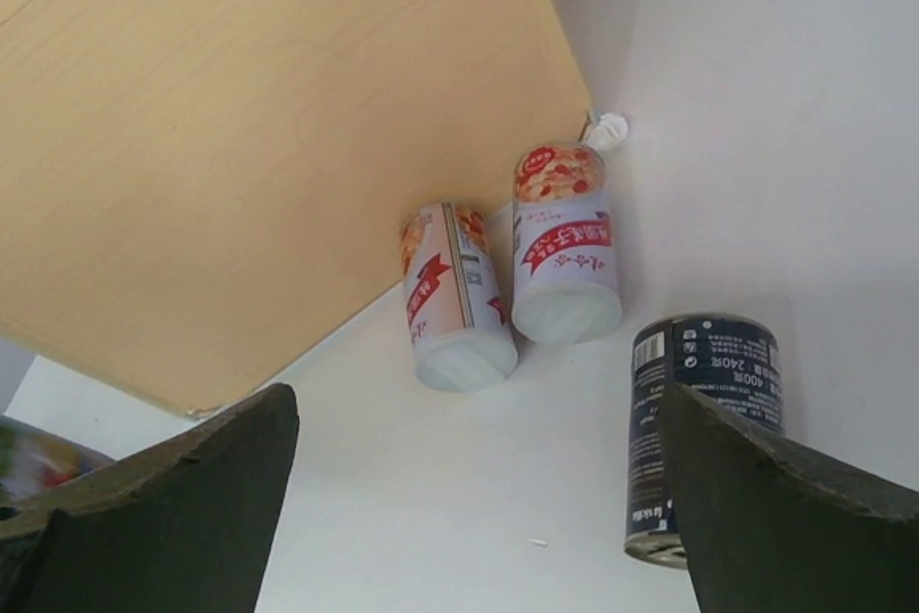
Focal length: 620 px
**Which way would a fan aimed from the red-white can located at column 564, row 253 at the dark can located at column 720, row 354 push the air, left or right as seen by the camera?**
Right

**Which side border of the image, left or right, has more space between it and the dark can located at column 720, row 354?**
Left

